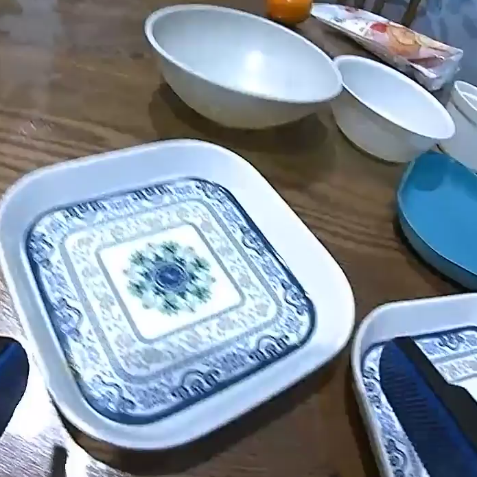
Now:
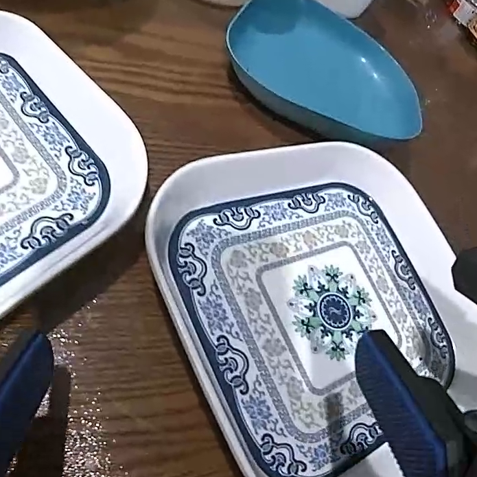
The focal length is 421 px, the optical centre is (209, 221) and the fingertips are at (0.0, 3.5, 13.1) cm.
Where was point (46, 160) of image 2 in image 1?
[266, 288]
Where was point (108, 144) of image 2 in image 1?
[317, 284]
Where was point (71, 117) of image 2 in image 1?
[283, 254]
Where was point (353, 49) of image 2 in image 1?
out of view
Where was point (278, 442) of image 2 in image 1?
out of view
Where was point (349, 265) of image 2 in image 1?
out of view
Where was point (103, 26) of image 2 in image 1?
[296, 172]
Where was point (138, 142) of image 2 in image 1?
[347, 287]
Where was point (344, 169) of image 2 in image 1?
out of view
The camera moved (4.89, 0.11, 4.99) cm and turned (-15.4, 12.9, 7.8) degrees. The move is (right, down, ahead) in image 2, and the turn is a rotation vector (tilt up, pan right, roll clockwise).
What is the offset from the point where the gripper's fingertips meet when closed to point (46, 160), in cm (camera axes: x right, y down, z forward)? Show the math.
Match in image 1: (266, 288)
Lens distortion: too large to triangulate
Estimated depth ≈ 16.4 cm
Right of the camera ≈ -6.8 cm
Down from the camera ≈ -2.5 cm
From the fingertips = (right, down, depth) − fingertips = (-6.8, -2.5, 16.4) − (0.0, 3.5, 13.1) = (-6.8, -6.0, 3.3) cm
Between the fingers? no
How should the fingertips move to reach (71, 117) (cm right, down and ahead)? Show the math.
Match in image 1: (283, 254)
Lens distortion: too large to triangulate
Estimated depth ≈ 17.6 cm
Right of the camera ≈ -6.1 cm
Down from the camera ≈ -4.6 cm
From the fingertips = (right, down, depth) − fingertips = (-6.1, -4.6, 17.6) − (0.0, 3.5, 13.1) = (-6.1, -8.1, 4.5) cm
Between the fingers? no
